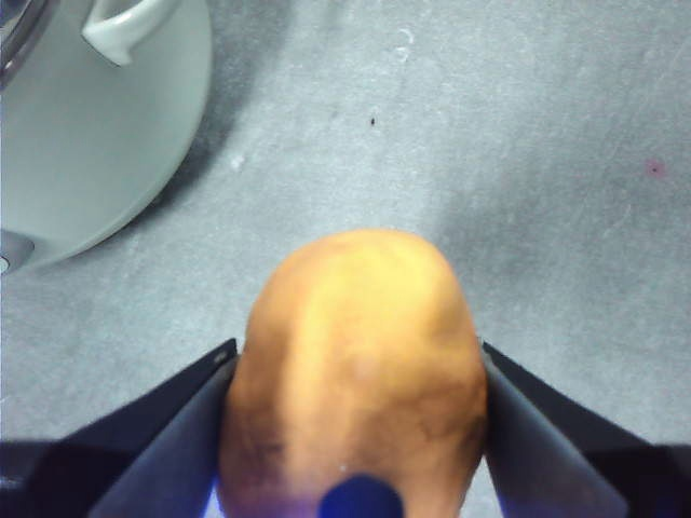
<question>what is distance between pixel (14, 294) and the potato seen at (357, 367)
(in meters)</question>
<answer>0.305 meters or so.</answer>
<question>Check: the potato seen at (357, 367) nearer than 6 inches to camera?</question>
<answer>Yes.</answer>
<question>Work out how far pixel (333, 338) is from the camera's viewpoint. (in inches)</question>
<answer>Its depth is about 3.6 inches.</answer>
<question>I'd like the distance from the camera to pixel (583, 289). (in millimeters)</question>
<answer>Around 263 millimeters.</answer>
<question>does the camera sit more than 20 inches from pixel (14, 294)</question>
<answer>No.</answer>
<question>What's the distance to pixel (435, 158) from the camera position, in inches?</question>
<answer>Around 11.2 inches.</answer>
